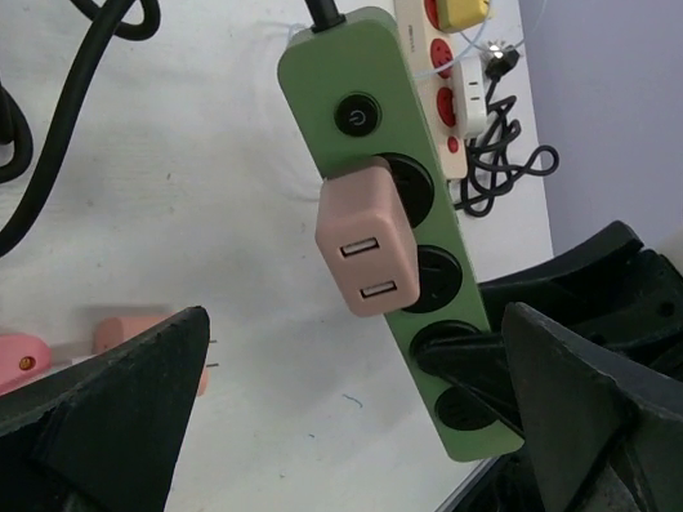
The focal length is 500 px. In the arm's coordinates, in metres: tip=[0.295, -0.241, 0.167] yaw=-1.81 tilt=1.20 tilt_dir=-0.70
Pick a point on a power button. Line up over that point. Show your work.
Power button: at (353, 116)
Going straight down, the gripper lands at: (123, 306)
Offset right in the picture ≈ 0.017 m
Offset up in the picture ≈ 0.069 m
Picture right, in the arm's axes = (cos(yaw), sin(yaw)) = (cos(-1.81), sin(-1.81)) = (-0.237, -0.972)
Picture up, in the arm's axes = (-sin(yaw), cos(yaw)) = (0.972, -0.237)
Move = offset right * picture right + offset up * picture up = 0.017 * (-0.237, -0.972) + 0.069 * (0.972, -0.237) = (0.063, -0.033) m
Target = tip + move = (0.295, -0.241) + (0.063, -0.033) = (0.358, -0.274) m
Length of the move = sqrt(0.063^2 + (-0.033)^2) = 0.071 m
Lined up before the move (within 0.02 m)? 0.071 >= 0.02, so no
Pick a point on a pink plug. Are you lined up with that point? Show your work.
Pink plug: at (365, 253)
Going straight down, the gripper lands at: (123, 306)
Offset right in the picture ≈ 0.011 m
Offset up in the picture ≈ 0.018 m
Picture right, in the arm's axes = (cos(yaw), sin(yaw)) = (cos(-1.81), sin(-1.81)) = (-0.237, -0.972)
Picture up, in the arm's axes = (-sin(yaw), cos(yaw)) = (0.972, -0.237)
Move = offset right * picture right + offset up * picture up = 0.011 * (-0.237, -0.972) + 0.018 * (0.972, -0.237) = (0.015, -0.015) m
Target = tip + move = (0.295, -0.241) + (0.015, -0.015) = (0.310, -0.256) m
Length of the move = sqrt(0.015^2 + (-0.015)^2) = 0.021 m
Lined up (within 0.02 m)? 0.021 >= 0.02, so no
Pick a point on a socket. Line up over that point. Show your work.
Socket: at (411, 185)
Going straight down, the gripper lands at: (123, 306)
Offset right in the picture ≈ 0.045 m
Offset up in the picture ≈ 0.048 m
Picture right, in the arm's axes = (cos(yaw), sin(yaw)) = (cos(-1.81), sin(-1.81)) = (-0.237, -0.972)
Picture up, in the arm's axes = (-sin(yaw), cos(yaw)) = (0.972, -0.237)
Move = offset right * picture right + offset up * picture up = 0.045 * (-0.237, -0.972) + 0.048 * (0.972, -0.237) = (0.036, -0.055) m
Target = tip + move = (0.295, -0.241) + (0.036, -0.055) = (0.331, -0.296) m
Length of the move = sqrt(0.036^2 + (-0.055)^2) = 0.066 m
Lined up before the move (within 0.02 m)? 0.066 >= 0.02, so no
